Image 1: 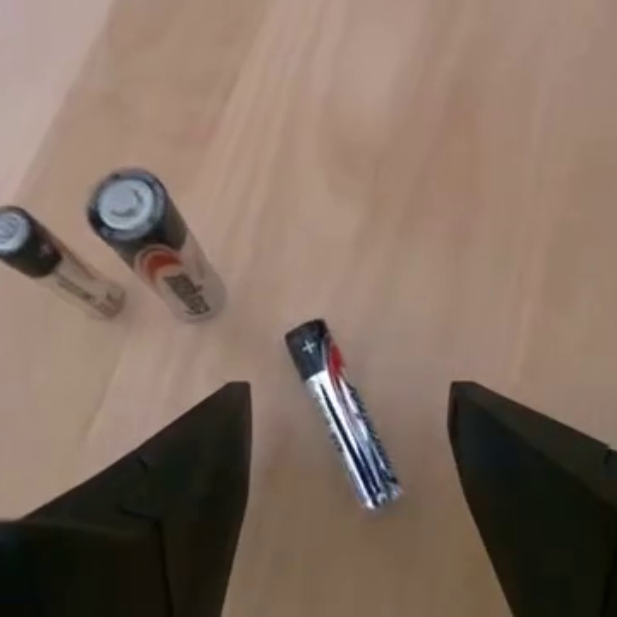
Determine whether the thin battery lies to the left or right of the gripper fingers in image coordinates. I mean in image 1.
Left

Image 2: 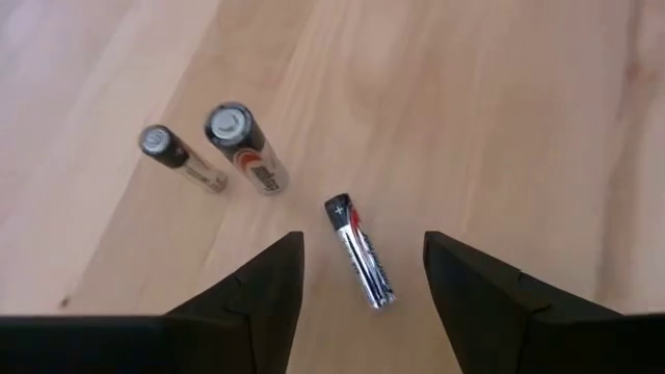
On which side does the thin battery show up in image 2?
Left

